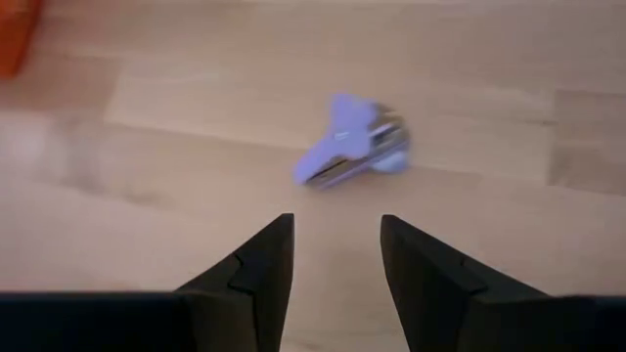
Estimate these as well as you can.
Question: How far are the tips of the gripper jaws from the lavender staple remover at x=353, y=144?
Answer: approx 0.049 m

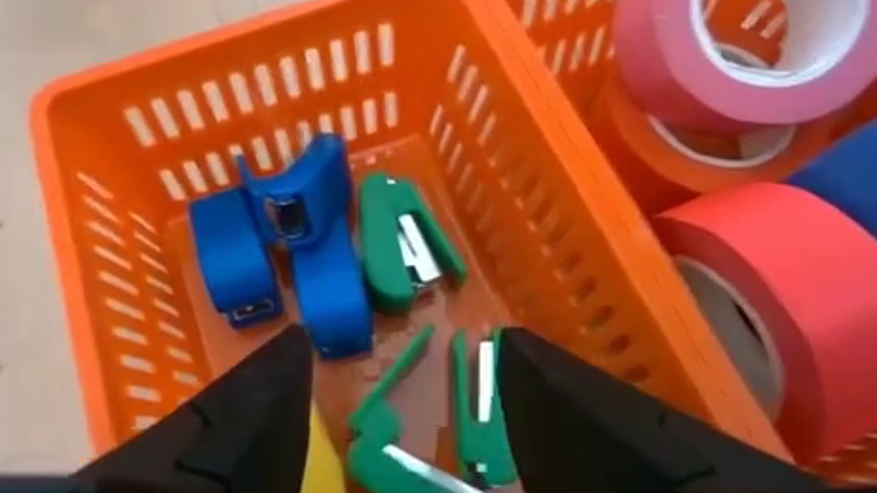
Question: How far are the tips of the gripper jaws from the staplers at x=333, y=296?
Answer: approx 0.055 m

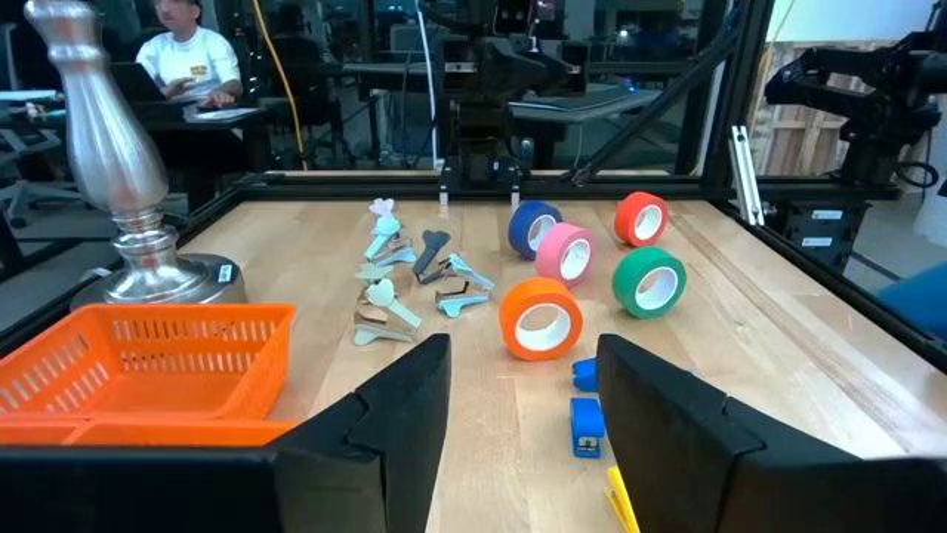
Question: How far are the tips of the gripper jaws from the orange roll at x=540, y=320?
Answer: approx 0.285 m

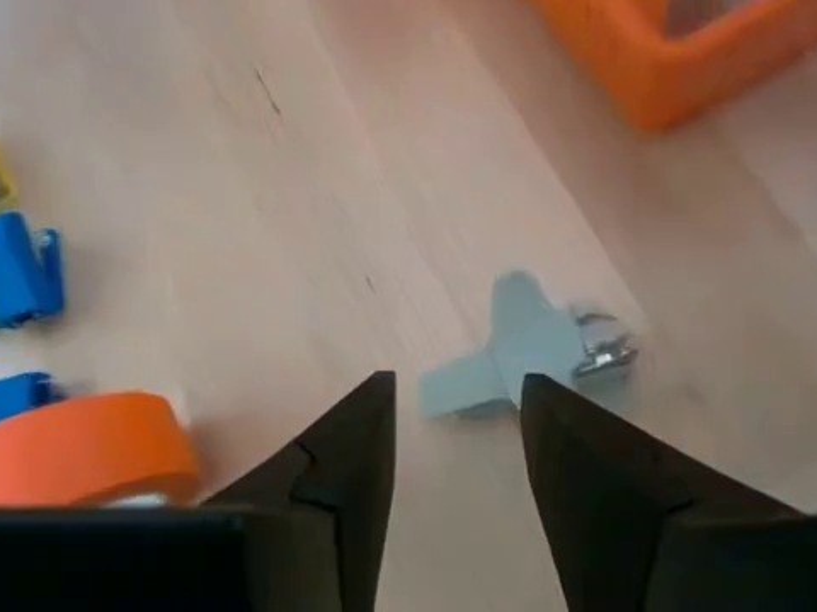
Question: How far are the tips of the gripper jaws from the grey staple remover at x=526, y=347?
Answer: approx 0.046 m

